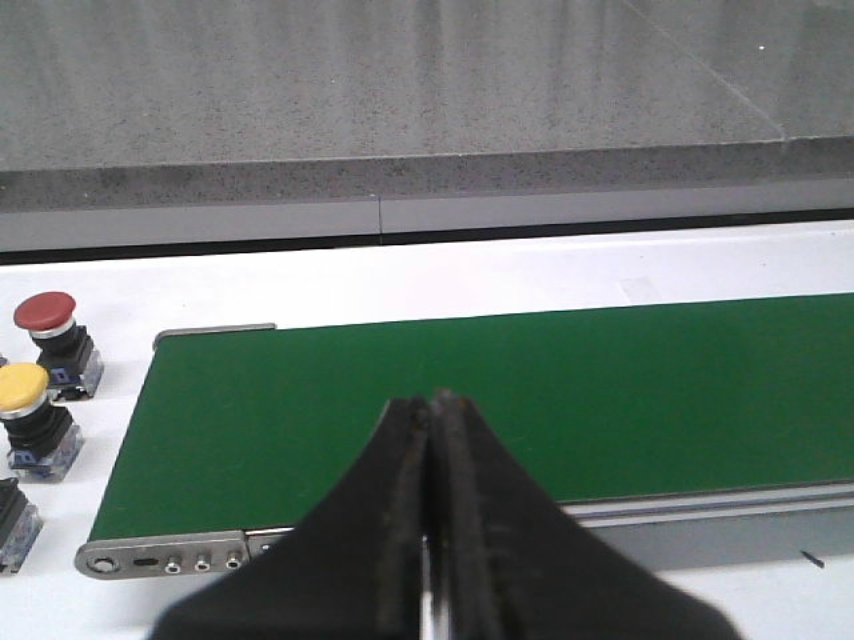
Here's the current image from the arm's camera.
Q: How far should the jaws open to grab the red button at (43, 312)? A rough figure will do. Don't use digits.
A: four centimetres
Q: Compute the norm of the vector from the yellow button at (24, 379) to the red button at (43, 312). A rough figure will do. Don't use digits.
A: six centimetres
